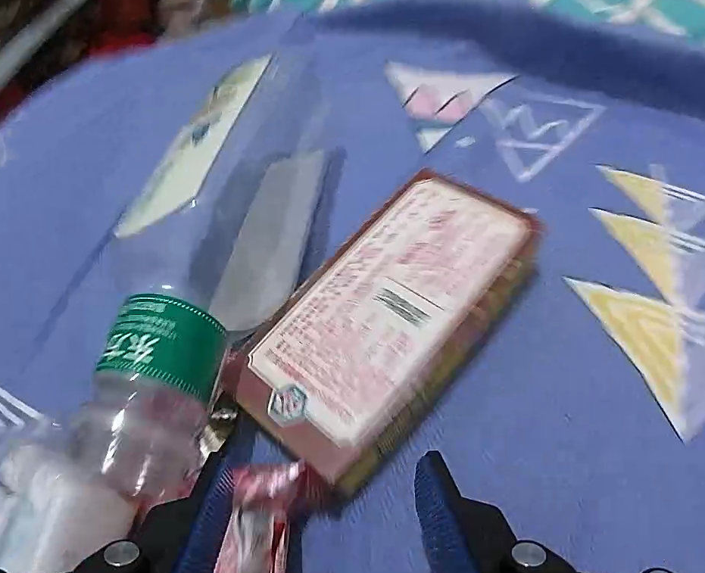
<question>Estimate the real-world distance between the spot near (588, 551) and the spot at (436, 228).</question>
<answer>5.2 inches</answer>
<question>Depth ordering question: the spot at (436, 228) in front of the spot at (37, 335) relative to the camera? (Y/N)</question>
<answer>Y</answer>
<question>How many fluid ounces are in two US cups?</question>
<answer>16 fluid ounces</answer>
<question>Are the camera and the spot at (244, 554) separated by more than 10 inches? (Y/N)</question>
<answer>N</answer>
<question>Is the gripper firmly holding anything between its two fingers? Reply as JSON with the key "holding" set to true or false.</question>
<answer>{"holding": false}</answer>
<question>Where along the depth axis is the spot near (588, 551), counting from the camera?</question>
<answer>4.9 inches</answer>
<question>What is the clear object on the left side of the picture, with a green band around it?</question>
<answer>A plastic bottle</answer>
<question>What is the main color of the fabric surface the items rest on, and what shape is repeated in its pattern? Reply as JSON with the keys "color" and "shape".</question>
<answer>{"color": "blue", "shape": "triangle"}</answer>
